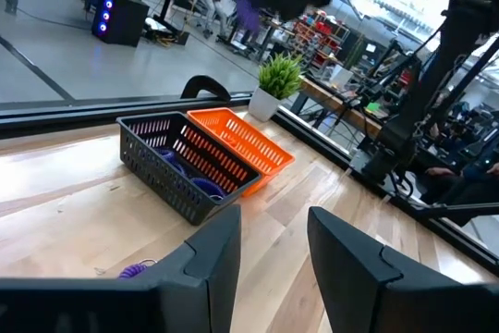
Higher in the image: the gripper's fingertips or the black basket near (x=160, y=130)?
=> the black basket near (x=160, y=130)
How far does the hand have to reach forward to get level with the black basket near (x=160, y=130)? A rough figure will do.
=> roughly 30 centimetres
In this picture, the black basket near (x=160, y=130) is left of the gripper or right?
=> left
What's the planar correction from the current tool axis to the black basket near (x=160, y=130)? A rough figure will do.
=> 14 centimetres left, 3 centimetres down
